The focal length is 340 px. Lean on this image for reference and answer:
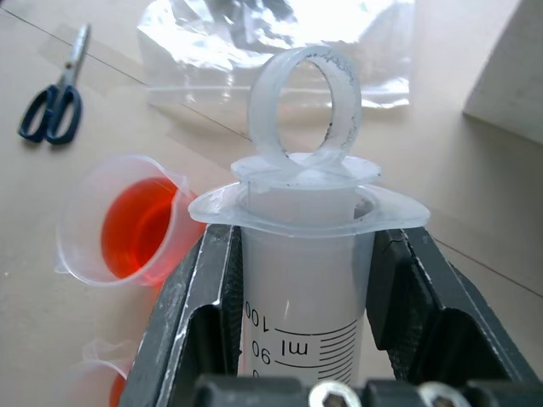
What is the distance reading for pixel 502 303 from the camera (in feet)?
0.72

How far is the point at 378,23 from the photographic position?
0.901 feet

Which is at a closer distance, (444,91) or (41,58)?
(444,91)

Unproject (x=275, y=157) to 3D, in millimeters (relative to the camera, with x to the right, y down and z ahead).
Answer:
(1, -10, 73)

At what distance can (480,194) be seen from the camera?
238 millimetres

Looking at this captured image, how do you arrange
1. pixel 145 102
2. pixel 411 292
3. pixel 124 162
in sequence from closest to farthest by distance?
pixel 411 292
pixel 124 162
pixel 145 102

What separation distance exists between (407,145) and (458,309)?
0.22m

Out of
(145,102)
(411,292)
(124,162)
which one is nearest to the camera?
(411,292)

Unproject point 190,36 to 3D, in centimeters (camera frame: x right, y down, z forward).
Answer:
(-7.2, -15.0, 29.8)

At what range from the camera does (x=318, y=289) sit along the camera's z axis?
2.99 inches

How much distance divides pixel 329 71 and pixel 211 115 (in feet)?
0.82

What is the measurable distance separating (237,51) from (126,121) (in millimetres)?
133

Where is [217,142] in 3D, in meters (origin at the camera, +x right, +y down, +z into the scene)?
(-0.048, -0.054, 0.299)

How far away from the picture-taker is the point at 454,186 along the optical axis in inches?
9.57

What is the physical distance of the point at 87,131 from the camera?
34.5cm

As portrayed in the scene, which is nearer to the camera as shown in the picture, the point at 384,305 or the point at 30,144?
the point at 384,305

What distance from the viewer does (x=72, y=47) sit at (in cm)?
38.1

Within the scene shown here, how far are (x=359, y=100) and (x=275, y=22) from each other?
24.4 cm

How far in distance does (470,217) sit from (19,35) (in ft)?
1.77

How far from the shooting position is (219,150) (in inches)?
11.67

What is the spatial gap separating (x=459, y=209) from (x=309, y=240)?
0.21 metres

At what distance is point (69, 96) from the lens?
363 mm

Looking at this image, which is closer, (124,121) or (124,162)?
(124,162)
